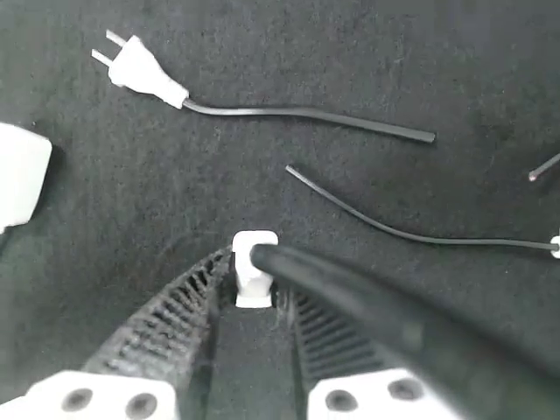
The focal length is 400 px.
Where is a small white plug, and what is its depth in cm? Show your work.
Pixel: (135, 69)
Edge pixels: (126, 86), (155, 59)
Size in pixels = √((155 − 126)² + (86 − 59)²) = 40 px
Physical size ≈ 2.1 cm
Distance from the camera = focal length × physical size ÷ size in pixels = 400 × 2.1 ÷ 40 = 21.0 cm
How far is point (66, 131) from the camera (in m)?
0.218
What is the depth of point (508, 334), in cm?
18.3
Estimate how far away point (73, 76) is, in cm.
21.7
